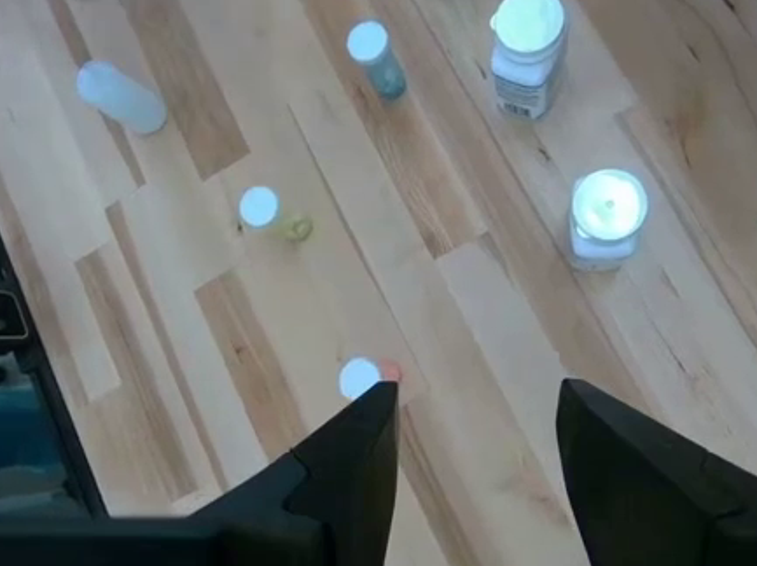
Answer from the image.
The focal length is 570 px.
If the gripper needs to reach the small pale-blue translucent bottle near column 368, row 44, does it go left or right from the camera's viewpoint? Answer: left
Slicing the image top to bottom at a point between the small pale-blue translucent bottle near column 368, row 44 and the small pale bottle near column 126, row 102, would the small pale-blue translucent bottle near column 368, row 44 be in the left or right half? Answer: right
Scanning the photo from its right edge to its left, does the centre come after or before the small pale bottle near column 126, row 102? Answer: before
